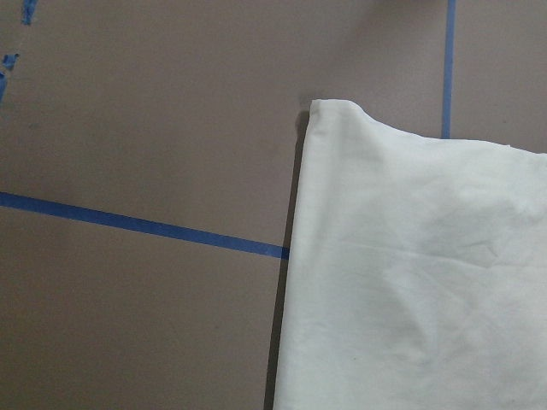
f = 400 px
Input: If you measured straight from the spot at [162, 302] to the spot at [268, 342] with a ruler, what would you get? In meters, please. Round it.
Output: 0.09
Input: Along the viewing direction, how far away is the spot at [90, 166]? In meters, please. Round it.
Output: 0.31
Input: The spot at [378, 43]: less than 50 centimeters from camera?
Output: Yes.
